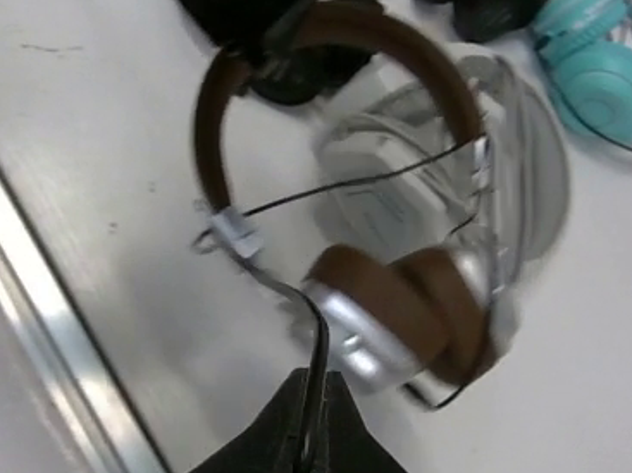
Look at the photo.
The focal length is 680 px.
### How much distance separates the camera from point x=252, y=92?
~54.3cm

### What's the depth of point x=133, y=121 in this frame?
~50.3cm

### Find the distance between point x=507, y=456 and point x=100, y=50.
~43.3cm

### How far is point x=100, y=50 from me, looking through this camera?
~51.5cm

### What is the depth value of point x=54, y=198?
~46.6cm

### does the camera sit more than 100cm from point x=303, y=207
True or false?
false

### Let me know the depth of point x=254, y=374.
~46.6cm

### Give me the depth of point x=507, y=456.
~50.5cm

